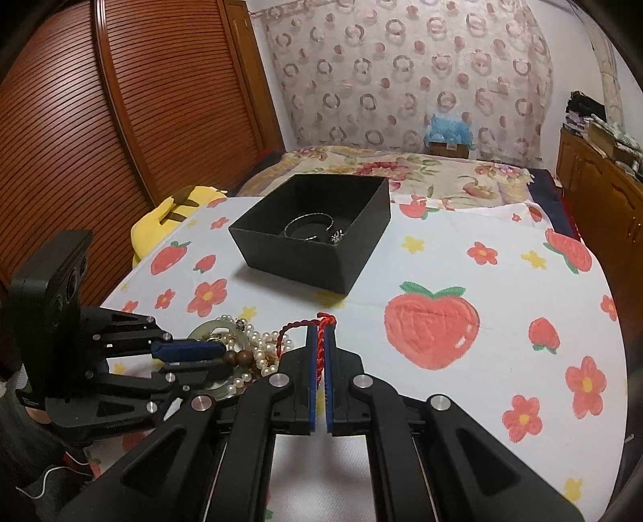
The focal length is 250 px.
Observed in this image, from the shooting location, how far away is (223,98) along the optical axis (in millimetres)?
940

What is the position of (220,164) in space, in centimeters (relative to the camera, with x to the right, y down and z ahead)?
(-48.2, -51.4, 104.8)

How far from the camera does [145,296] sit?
29.0 cm

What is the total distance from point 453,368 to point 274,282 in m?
0.184

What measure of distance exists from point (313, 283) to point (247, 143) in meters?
1.228

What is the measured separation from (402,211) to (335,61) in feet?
6.541

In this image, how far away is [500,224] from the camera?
240mm

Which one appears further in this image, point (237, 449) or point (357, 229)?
point (357, 229)

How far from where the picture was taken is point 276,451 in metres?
0.132

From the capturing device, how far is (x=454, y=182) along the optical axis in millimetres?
909

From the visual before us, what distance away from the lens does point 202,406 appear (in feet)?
0.204

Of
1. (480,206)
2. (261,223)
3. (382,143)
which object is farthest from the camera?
(382,143)

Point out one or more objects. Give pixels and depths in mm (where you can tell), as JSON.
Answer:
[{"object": "worktop", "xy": [461, 257], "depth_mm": 220}, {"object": "black box", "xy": [311, 245], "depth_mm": 192}, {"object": "thin silver bangle", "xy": [307, 220]}]

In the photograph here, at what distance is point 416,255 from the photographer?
235 millimetres

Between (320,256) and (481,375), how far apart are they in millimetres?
154

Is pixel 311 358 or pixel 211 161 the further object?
pixel 211 161

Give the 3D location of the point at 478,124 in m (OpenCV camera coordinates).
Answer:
(1.210, -1.122, 1.350)

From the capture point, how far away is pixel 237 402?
0.071 metres
